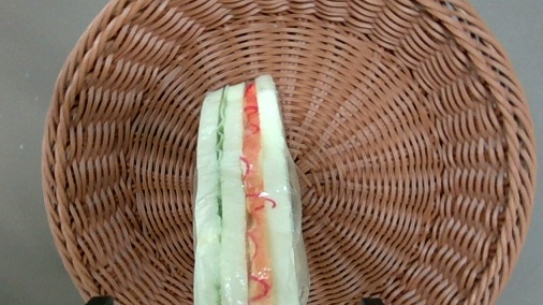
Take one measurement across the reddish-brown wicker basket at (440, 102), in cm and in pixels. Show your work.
Physical size: about 29.0 cm
Edges: (68, 271), (506, 59)
Size in pixels = sqrt((506 - 68)^2 + (271 - 59)^2) = 487 px
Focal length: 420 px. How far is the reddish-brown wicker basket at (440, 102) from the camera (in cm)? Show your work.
Distance from the camera = focal length * physical size / size in pixels = 420 * 29.0 / 487 = 25.0 cm
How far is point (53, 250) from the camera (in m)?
0.323
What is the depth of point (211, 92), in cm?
26.3
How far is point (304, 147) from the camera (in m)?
0.282
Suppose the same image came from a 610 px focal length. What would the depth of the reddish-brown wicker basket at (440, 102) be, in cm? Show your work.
Distance from the camera = focal length * physical size / size in pixels = 610 * 29.0 / 487 = 36.3 cm
